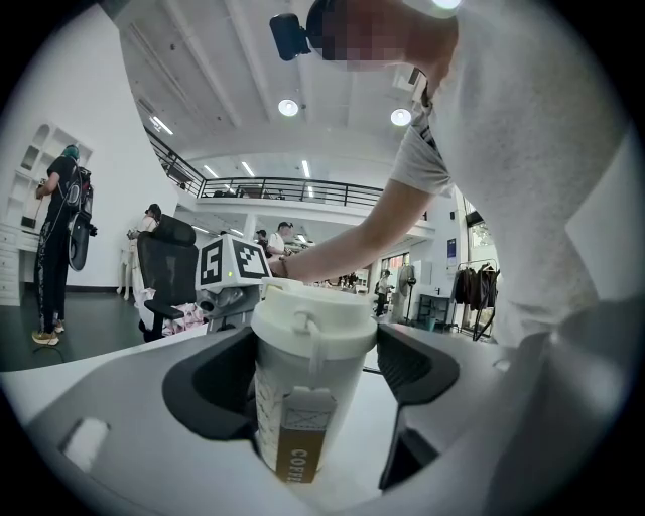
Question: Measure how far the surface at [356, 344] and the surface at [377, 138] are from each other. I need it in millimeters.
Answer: Straight line: 6449 millimeters.

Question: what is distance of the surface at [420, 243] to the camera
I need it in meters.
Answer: 4.419 meters.

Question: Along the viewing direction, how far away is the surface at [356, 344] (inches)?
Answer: 2.7 inches, roughly.

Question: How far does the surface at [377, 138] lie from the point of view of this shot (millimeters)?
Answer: It's 4453 millimeters away.

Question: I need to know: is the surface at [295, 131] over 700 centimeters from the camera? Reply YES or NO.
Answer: NO.

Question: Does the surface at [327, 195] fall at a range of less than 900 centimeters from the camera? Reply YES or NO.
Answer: YES.

